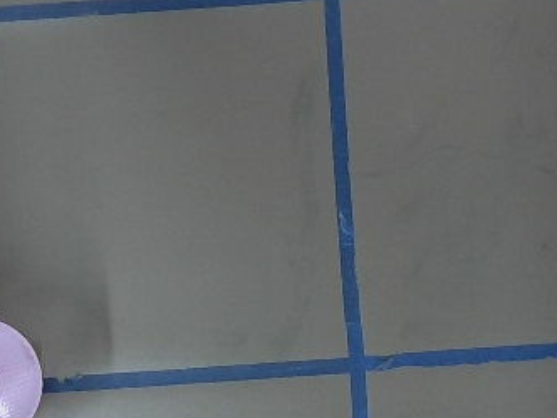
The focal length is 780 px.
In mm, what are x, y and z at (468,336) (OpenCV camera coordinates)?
(121, 81, 487)

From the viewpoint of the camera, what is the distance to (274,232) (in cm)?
49.8

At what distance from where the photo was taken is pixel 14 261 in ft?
1.652

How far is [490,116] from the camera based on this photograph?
1.641ft

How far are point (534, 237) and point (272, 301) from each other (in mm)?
171

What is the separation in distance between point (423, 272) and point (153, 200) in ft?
0.584

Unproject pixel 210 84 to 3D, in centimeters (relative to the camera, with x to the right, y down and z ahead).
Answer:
(-4.3, -7.9, 50.9)

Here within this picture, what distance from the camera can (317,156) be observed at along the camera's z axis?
502 millimetres

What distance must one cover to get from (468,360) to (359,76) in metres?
0.193

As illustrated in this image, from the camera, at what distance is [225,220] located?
0.500 metres

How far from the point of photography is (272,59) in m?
0.509

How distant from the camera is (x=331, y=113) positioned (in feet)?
1.655

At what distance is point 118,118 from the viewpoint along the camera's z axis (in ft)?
1.672

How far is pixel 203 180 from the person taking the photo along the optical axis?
1.652ft

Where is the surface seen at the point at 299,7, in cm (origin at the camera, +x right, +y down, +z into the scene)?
(1.4, -12.8, 51.2)

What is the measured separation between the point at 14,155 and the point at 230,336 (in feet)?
0.592

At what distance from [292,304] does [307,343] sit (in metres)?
0.026

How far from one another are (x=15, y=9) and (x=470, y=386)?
1.238 feet
